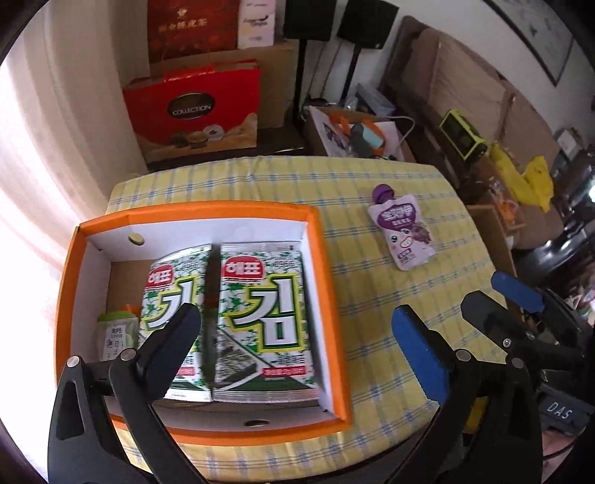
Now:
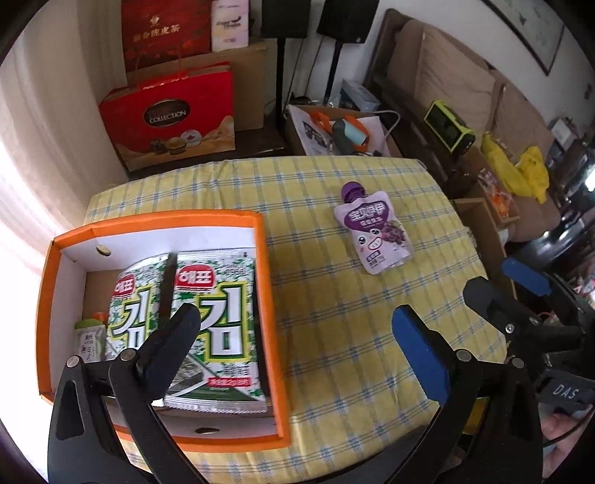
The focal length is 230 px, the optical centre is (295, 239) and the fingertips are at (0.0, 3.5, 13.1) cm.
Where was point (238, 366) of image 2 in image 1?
[293, 355]
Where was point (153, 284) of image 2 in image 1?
[197, 274]
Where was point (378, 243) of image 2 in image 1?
[409, 242]
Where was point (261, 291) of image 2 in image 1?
[317, 282]
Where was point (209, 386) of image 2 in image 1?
[263, 376]
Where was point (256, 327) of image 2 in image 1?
[308, 317]
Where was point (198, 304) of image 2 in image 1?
[248, 295]
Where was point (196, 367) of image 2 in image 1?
[249, 358]
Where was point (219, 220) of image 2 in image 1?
[271, 213]
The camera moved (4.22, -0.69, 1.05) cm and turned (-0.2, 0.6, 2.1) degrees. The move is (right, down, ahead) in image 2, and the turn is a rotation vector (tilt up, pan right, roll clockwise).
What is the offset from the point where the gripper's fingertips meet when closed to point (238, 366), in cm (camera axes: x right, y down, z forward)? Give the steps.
Match in image 1: (293, 355)
Lens distortion: too large to triangulate
Depth ≈ 14.7 cm
Right of the camera ≈ -4.2 cm
Down from the camera ≈ 9.4 cm
From the fingertips = (right, down, depth) − fingertips = (-4.2, 9.4, 14.7) − (0.0, 3.5, 13.1) = (-4.2, 5.9, 1.6) cm
Between the fingers? no
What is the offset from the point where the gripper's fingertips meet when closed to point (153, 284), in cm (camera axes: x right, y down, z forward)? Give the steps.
Match in image 1: (197, 274)
Lens distortion: too large to triangulate
Depth ≈ 17.9 cm
Right of the camera ≈ -13.1 cm
Down from the camera ≈ 4.1 cm
From the fingertips = (right, down, depth) − fingertips = (-13.1, 4.1, 17.9) − (0.0, 3.5, 13.1) = (-13.1, 0.6, 4.8) cm
Between the fingers? no
